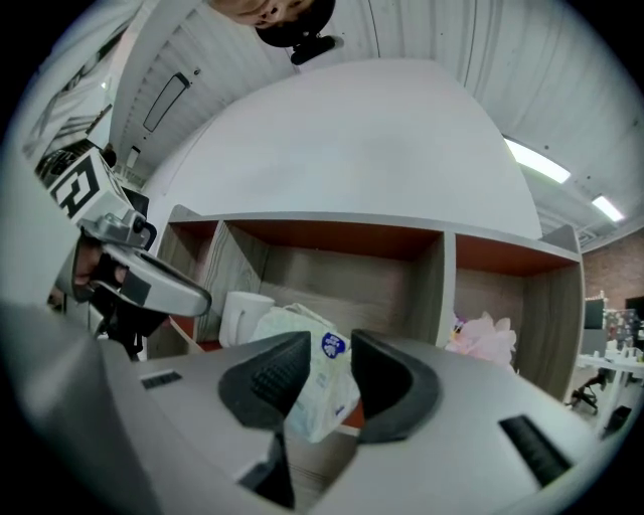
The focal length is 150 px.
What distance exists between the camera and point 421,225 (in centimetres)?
13.0

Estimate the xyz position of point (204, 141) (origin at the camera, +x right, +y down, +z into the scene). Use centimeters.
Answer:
(-89.9, -85.7, 80.1)

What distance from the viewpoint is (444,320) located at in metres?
0.104

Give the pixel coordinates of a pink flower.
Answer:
(486, 340)

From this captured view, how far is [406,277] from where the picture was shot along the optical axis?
0.235 metres

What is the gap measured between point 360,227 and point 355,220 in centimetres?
1.2

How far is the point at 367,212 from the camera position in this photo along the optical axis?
0.917 feet

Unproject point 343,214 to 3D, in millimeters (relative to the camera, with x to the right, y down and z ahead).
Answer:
(21, -44, 160)

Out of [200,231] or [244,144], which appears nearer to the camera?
[200,231]

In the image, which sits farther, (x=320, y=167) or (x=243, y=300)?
(x=320, y=167)

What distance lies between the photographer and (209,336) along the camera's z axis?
201 millimetres

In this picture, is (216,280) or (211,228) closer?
(216,280)

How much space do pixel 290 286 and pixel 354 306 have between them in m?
0.130

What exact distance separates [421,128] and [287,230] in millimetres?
451

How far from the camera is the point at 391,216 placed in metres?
0.143

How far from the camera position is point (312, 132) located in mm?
403

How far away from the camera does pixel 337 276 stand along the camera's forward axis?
0.272 metres

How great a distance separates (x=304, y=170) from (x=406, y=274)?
0.335 m
